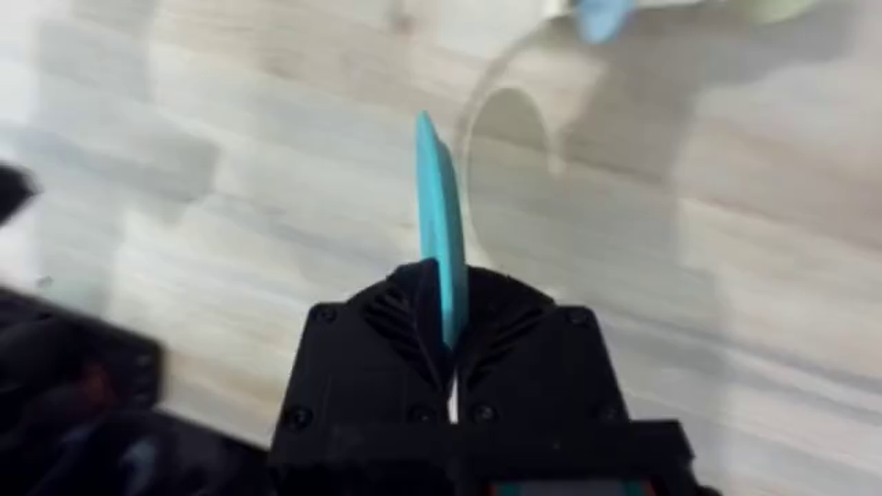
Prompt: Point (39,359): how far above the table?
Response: It's 0.045 meters up.

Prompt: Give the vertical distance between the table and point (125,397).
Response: Its height is 0.016 meters.

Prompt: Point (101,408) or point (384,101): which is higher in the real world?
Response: Point (101,408) is higher.

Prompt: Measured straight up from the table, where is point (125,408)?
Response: Its height is 0.017 meters.

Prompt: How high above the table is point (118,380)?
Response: Its height is 0.016 meters.

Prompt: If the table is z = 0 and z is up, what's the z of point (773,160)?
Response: Its height is 0.000 meters.

